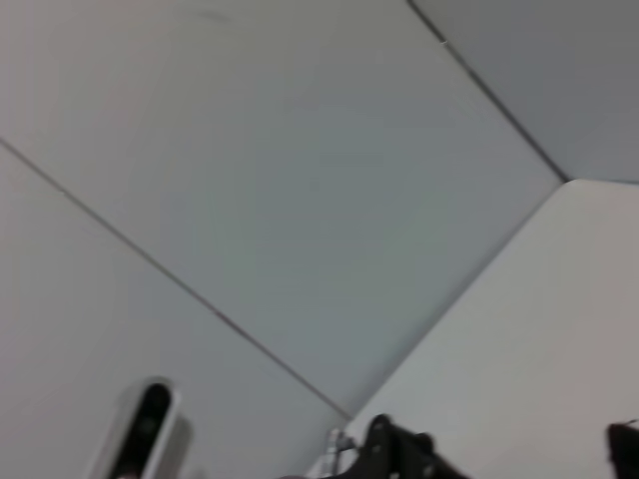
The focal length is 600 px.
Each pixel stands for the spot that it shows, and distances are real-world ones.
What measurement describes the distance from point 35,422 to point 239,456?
222mm

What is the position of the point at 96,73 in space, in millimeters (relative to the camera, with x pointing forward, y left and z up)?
(585, 220, 161)

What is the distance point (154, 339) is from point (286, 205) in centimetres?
20.3

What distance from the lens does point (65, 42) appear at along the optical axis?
0.574 metres

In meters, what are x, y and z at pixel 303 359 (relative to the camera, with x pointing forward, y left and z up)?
(0.702, 0.027, -0.138)

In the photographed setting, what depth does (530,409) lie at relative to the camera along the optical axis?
0.522 metres

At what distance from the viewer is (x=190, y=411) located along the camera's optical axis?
67.8 cm

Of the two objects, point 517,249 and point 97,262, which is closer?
point 97,262

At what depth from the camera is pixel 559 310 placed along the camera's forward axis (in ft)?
1.901

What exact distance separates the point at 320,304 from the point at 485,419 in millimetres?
223

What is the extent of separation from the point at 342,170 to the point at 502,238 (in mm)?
218

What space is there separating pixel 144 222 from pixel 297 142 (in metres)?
0.180

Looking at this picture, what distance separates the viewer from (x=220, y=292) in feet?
2.169

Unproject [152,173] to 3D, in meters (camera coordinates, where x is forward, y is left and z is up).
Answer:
(0.617, 0.177, 0.069)

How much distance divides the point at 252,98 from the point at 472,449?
0.401 meters

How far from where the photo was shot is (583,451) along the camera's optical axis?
0.456 metres

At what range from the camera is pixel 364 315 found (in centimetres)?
70.8

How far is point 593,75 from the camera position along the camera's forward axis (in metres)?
0.526

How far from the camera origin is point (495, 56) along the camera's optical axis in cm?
61.2

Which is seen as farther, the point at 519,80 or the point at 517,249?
the point at 517,249

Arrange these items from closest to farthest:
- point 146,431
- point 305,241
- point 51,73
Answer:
point 146,431 → point 51,73 → point 305,241

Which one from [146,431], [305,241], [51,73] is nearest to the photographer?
[146,431]
